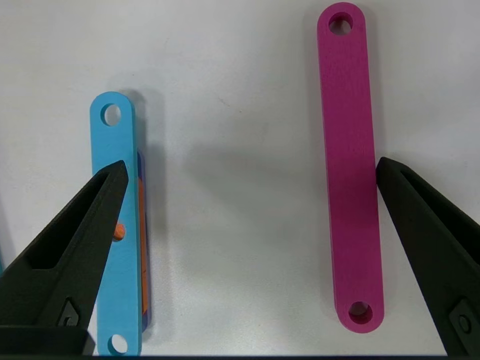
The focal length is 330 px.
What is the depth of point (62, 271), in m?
0.077
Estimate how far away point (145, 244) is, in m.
0.147
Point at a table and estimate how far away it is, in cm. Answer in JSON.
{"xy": [252, 164], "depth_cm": 13.9}
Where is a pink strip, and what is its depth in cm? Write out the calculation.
Pixel: (349, 170)
Edge pixels: (326, 169), (375, 166)
Size in pixels = √((375 - 326)² + (169 - 166)²) = 49 px
Real size ≈ 1.8 cm
Distance from the camera = focal length × real size / size in pixels = 330 × 1.8 / 49 = 12.1 cm
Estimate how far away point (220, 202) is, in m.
0.142
